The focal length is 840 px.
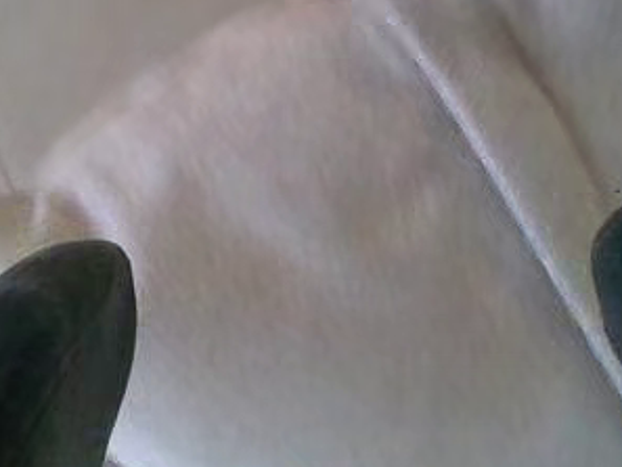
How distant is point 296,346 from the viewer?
213 millimetres

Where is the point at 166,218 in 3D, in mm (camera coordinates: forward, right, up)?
(216, -37, 4)

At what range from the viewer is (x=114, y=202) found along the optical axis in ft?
0.721

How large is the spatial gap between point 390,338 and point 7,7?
31.5 cm

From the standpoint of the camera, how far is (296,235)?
8.38 inches

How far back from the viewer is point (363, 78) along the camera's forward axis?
0.215 meters

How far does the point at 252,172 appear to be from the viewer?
0.712ft

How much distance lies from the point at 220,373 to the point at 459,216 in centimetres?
7.1

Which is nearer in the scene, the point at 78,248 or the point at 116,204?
the point at 78,248

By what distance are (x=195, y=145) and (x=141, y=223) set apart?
0.025 meters

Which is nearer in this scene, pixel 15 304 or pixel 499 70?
pixel 15 304

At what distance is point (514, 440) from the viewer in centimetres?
20.7

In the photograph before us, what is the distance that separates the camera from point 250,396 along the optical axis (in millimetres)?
215

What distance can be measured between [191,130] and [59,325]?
0.497ft

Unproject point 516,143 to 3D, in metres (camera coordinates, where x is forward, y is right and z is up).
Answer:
(0.205, 0.050, 0.022)

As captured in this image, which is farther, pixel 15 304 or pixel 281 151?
pixel 281 151

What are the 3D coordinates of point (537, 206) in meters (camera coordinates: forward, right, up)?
(0.202, 0.054, 0.007)

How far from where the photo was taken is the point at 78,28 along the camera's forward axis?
399 millimetres

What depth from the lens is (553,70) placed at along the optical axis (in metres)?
0.213

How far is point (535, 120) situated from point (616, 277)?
0.363 feet
